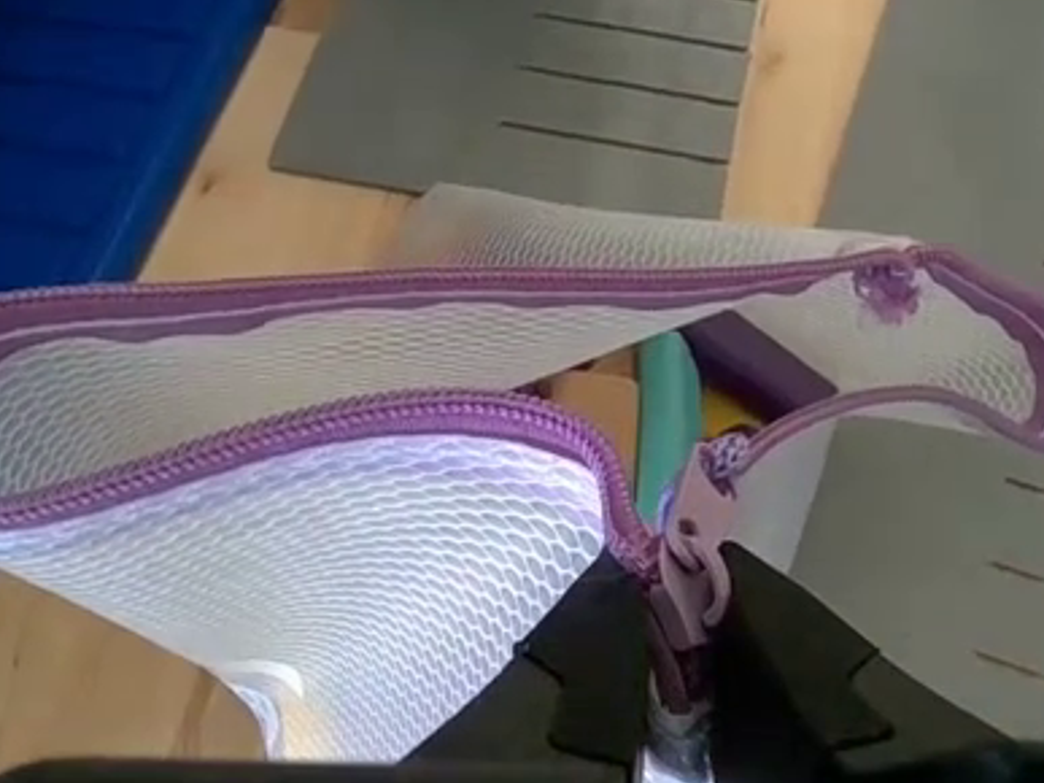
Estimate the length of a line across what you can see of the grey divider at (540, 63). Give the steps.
True size ≈ 18.7 cm
Endpoints: (321, 43), (743, 82)
Apparent size = √((743 − 321)² + (82 − 43)²) = 424 px
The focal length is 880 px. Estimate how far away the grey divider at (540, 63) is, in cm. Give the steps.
Depth = focal length × true size ÷ apparent size = 880 × 18.7 ÷ 424 = 38.8 cm
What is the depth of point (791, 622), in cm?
8.1
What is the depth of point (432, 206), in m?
0.346
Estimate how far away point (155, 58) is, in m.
0.358
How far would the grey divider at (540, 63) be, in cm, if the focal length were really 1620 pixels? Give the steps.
Depth = focal length × true size ÷ apparent size = 1620 × 18.7 ÷ 424 = 71.4 cm
